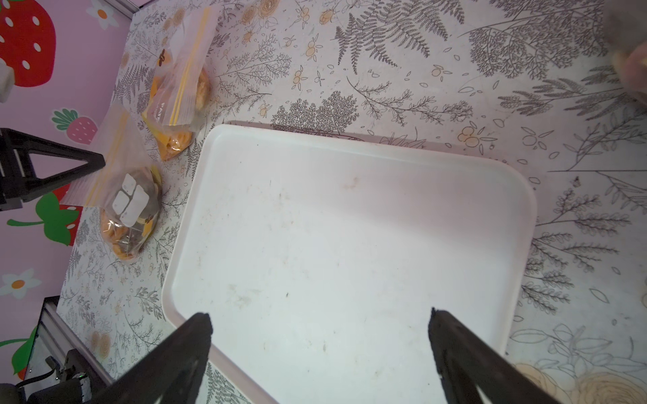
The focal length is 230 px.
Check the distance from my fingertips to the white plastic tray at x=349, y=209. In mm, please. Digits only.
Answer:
143
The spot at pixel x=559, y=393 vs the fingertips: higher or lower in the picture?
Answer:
lower
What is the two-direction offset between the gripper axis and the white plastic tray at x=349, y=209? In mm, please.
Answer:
right: 29, down: 24
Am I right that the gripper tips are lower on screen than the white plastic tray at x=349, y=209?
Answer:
yes
